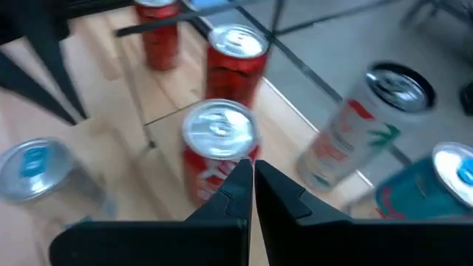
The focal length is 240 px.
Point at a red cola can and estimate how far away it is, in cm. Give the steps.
Position in the image: (237, 50)
Edge pixels: (207, 58), (263, 70)
Size in the image = sqrt((263 - 207)^2 + (70 - 58)^2) = 57 px
Actual size: about 5.9 cm
Distance from the camera = focal length * actual size / size in the image = 240 * 5.9 / 57 = 24.8 cm
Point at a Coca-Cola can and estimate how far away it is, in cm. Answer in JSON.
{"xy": [157, 55], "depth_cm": 39.9}
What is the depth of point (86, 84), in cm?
39.8
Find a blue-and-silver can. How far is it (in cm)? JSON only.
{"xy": [426, 192], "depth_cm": 17.6}
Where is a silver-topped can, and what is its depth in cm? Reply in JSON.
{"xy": [388, 104], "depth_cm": 17.1}
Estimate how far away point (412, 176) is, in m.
0.188
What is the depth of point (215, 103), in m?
0.190
